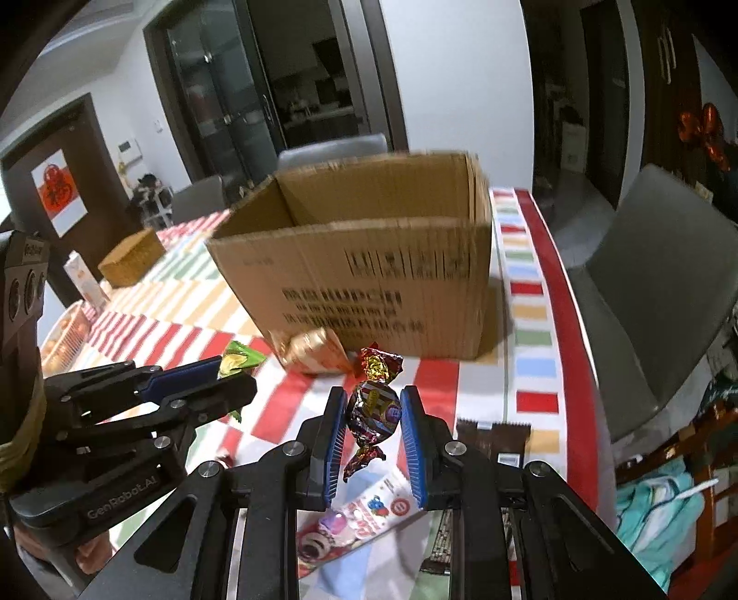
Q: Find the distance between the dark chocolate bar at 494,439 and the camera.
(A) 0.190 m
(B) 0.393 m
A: (A) 0.190 m
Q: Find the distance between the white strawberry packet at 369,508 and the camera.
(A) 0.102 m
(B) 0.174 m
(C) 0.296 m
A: (B) 0.174 m
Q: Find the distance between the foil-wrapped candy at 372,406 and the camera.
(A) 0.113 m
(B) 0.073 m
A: (A) 0.113 m
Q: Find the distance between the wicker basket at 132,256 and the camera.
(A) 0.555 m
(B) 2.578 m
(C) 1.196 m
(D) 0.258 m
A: (A) 0.555 m
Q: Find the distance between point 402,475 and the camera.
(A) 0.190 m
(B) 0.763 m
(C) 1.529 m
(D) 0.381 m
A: (A) 0.190 m
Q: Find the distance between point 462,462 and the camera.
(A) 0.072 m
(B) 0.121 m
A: (A) 0.072 m
